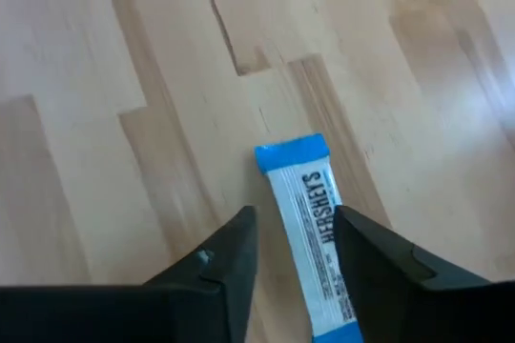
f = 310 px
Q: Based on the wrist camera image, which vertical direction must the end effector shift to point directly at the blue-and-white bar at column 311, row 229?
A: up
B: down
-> B: down
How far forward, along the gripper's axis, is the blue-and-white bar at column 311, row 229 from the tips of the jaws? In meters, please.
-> 0.016 m
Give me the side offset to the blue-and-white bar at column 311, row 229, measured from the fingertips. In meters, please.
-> 0.005 m right
